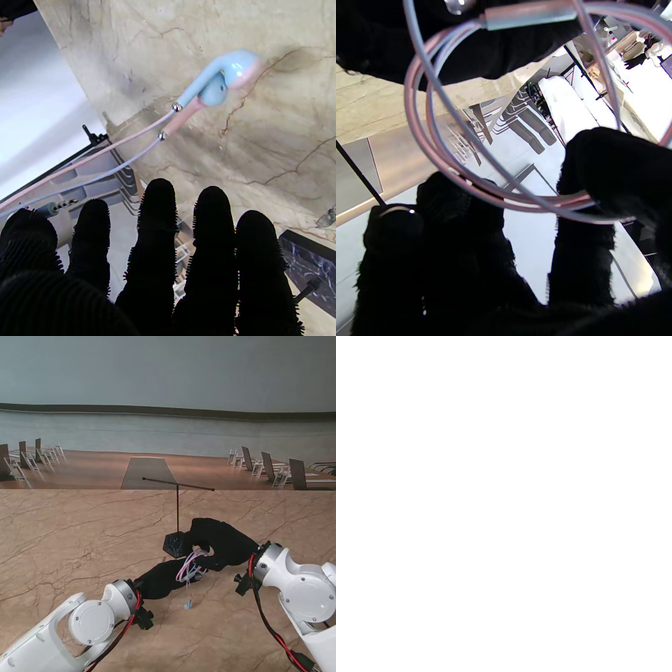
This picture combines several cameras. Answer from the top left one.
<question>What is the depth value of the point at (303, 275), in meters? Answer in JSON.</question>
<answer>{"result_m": 0.255}</answer>
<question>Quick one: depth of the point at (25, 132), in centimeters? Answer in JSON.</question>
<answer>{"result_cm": 142.7}</answer>
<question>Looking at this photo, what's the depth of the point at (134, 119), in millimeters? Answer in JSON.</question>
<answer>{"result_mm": 497}</answer>
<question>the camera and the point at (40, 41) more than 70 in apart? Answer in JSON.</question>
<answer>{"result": false}</answer>
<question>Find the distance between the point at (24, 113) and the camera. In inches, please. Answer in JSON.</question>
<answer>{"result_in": 54.0}</answer>
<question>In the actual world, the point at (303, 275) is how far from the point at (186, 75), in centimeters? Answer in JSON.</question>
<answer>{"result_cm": 21.6}</answer>
